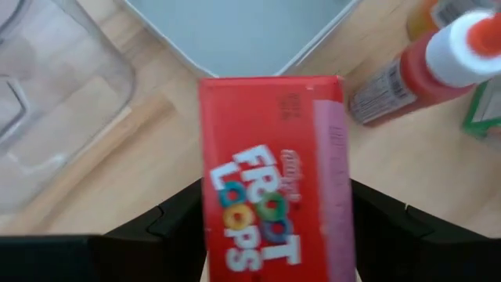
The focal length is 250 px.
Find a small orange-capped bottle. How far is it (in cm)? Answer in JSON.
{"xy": [451, 59], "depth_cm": 10.3}
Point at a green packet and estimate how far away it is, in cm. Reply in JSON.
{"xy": [482, 121], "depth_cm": 17.9}
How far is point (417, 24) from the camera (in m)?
0.190
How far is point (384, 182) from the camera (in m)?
0.190
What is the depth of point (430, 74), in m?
0.113
